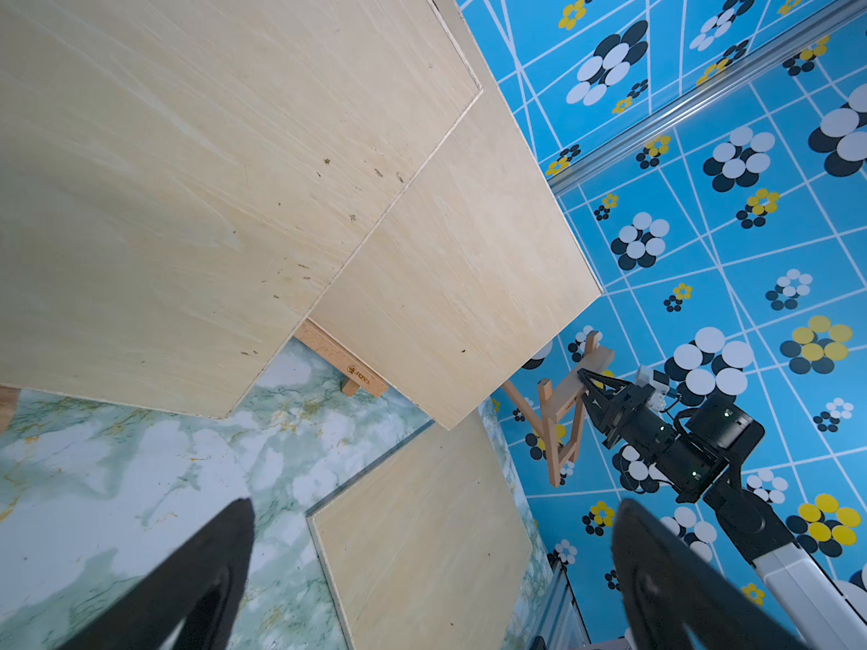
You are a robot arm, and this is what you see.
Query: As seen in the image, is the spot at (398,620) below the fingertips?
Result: yes
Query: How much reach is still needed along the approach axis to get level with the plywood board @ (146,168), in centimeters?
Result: about 12.4 centimeters
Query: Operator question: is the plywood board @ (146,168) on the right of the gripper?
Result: no
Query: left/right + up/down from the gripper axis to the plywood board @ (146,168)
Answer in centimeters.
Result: left 13.4 centimeters; up 6.5 centimeters
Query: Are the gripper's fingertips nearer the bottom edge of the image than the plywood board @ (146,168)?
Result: yes
